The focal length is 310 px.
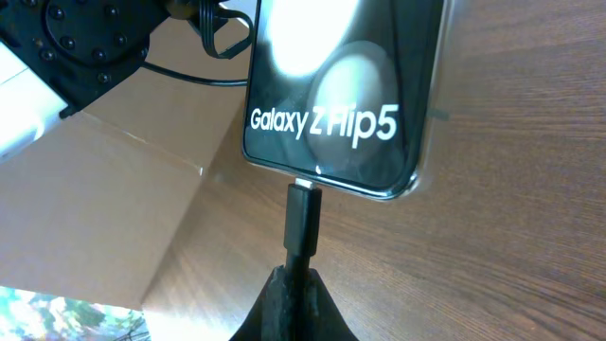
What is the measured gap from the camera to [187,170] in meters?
0.826

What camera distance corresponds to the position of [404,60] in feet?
0.196

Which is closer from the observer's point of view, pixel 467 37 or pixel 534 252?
pixel 534 252

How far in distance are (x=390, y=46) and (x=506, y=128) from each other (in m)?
0.322

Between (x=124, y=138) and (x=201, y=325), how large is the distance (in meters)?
0.463

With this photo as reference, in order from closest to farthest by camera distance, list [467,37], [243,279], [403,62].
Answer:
[403,62], [467,37], [243,279]

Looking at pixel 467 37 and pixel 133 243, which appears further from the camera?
pixel 133 243

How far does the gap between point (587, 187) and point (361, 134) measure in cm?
28.8

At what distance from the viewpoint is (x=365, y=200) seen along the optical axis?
409 mm

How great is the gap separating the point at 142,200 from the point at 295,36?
804 millimetres

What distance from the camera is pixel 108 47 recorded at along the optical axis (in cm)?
16.4

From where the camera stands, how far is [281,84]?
90 mm

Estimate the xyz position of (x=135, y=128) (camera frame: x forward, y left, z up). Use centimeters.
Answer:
(73.9, 39.7, 9.9)

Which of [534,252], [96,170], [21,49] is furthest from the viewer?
[96,170]

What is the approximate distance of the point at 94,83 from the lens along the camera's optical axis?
167mm

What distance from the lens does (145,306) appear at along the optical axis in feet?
2.537

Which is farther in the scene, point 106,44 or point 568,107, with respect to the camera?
point 568,107

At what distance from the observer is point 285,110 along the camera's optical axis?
8.8 cm

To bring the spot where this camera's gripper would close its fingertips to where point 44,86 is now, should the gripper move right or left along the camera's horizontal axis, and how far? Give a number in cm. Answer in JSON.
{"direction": "left", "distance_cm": 13.2}

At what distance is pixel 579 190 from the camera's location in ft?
0.826

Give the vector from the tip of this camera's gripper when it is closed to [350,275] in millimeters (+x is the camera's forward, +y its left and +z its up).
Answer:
(280, -62, -94)

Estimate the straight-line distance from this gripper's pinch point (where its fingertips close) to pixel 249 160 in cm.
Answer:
4.2

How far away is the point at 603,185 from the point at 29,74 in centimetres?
39.3

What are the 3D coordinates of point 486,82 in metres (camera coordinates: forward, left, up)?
(0.356, -0.217, 0.101)

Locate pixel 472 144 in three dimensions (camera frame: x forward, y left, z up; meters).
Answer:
(0.336, -0.190, 0.027)

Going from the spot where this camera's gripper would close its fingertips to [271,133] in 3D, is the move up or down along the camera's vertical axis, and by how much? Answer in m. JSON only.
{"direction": "up", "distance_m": 0.046}

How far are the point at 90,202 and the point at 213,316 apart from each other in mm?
420
